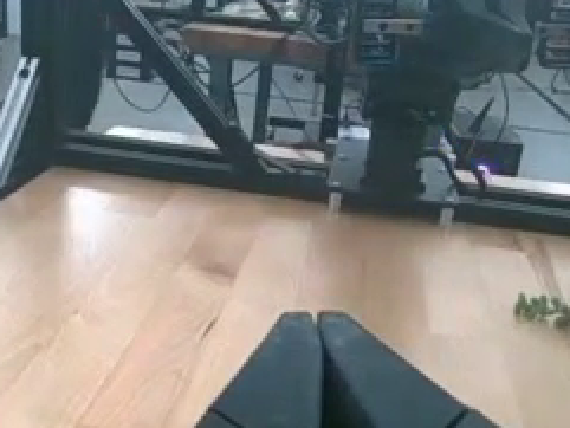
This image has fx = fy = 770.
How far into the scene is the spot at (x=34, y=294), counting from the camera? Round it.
Roughly 52 centimeters from the viewpoint.
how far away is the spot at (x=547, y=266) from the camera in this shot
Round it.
Looks like 67 centimeters.
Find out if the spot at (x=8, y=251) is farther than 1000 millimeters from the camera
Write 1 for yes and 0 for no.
0
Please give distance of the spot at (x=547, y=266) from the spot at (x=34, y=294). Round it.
Around 42 centimeters.
